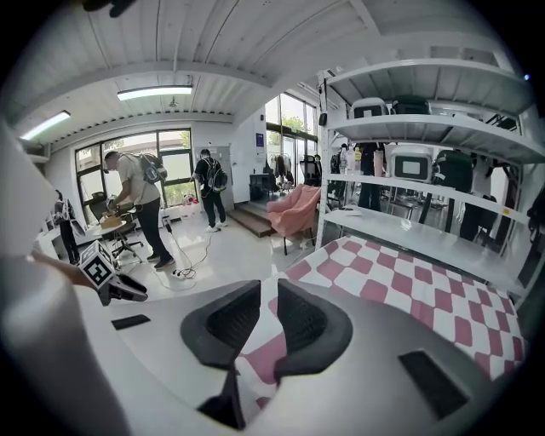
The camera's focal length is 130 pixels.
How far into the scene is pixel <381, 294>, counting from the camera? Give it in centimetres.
23.0cm

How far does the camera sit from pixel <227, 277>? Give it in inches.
50.6in

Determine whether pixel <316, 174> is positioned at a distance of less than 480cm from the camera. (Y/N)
Y

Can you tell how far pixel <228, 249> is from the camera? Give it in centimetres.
182.1cm

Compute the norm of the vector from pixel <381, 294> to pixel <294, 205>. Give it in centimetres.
185.7cm

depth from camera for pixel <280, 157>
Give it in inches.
172.1in

